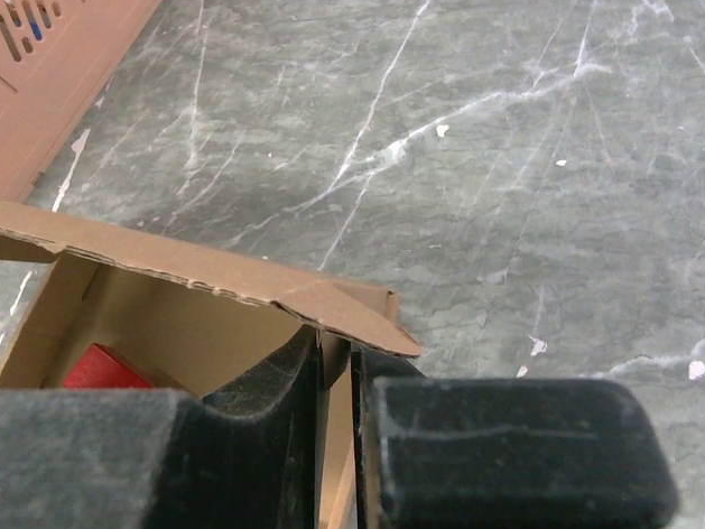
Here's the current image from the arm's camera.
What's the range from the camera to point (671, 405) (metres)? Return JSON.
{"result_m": 0.215}
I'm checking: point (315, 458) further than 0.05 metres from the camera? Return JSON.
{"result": true}
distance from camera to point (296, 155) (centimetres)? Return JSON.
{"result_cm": 29.5}
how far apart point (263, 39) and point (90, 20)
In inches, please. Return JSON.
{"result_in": 4.8}
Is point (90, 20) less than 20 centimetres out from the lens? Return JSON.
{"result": false}
